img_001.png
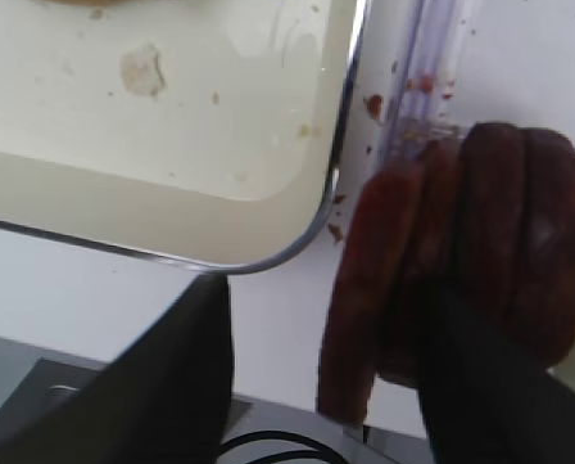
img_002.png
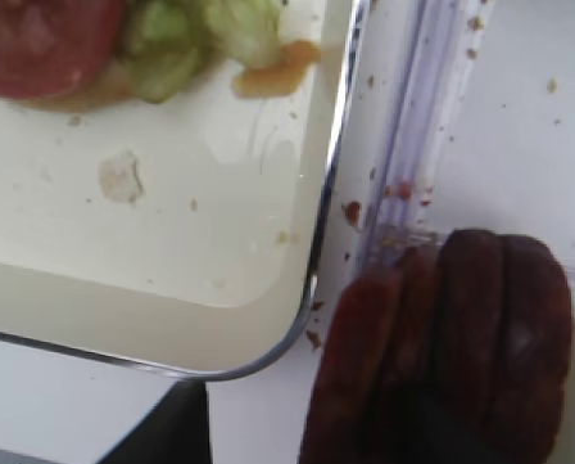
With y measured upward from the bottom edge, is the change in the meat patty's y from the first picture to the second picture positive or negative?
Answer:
Negative.
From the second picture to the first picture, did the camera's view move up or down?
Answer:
Down.
